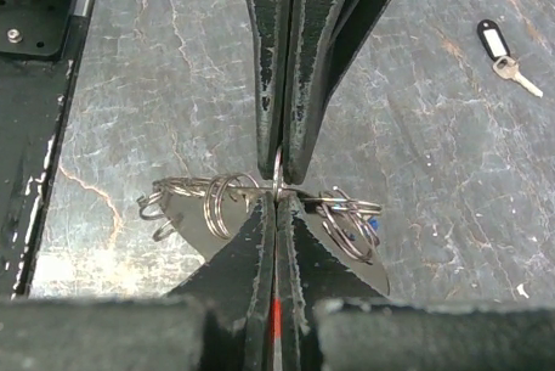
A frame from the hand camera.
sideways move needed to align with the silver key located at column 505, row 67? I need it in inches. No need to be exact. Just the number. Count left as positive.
-8
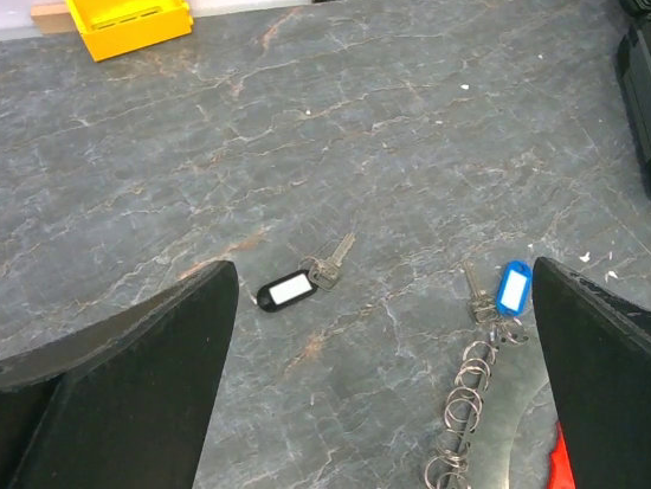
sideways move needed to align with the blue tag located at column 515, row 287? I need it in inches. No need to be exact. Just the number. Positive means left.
-4
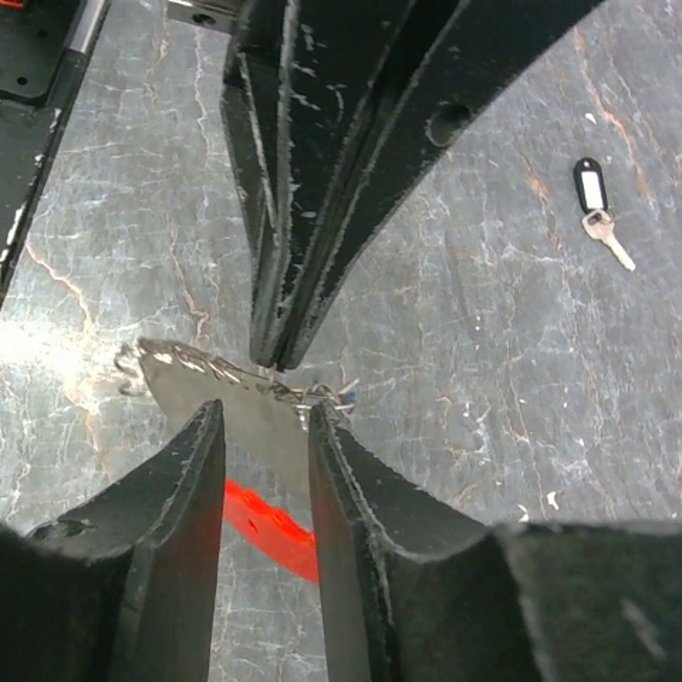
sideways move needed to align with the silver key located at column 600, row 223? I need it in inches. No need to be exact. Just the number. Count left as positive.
-10
